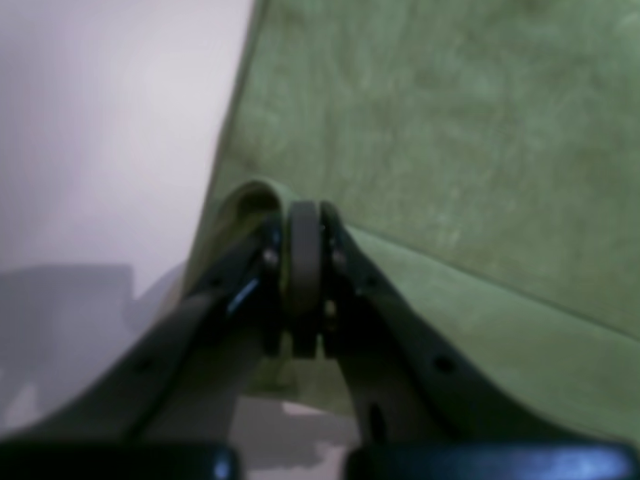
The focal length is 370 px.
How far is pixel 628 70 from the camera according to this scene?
7.07 inches

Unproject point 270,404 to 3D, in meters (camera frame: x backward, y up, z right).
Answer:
(-0.137, -0.062, -0.019)

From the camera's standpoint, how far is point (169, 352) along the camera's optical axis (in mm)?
62

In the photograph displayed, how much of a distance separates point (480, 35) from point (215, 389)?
7.07 inches

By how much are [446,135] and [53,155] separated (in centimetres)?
15.4

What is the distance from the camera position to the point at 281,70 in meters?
0.147

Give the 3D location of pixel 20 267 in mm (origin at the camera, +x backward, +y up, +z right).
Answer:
(-119, -10, -102)

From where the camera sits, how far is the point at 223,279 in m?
0.084

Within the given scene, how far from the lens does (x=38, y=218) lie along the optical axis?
11.9cm

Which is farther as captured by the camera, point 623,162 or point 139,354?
point 623,162

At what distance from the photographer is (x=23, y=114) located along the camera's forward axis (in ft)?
0.386

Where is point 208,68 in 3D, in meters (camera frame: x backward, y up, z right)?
(-0.128, 0.061, -0.039)

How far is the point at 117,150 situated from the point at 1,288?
0.061m

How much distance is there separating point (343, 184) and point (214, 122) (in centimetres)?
5.4

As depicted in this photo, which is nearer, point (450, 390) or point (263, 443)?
point (450, 390)

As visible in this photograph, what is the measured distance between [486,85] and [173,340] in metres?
0.169

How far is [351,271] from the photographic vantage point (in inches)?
3.46

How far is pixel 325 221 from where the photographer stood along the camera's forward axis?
10.9 cm

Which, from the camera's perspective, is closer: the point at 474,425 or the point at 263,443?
the point at 474,425

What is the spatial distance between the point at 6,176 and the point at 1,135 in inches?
0.54

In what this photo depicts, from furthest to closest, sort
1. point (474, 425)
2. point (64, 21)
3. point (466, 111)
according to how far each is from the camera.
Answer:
point (466, 111)
point (64, 21)
point (474, 425)

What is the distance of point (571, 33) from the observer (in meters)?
0.175

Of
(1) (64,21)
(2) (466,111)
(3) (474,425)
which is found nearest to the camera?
(3) (474,425)
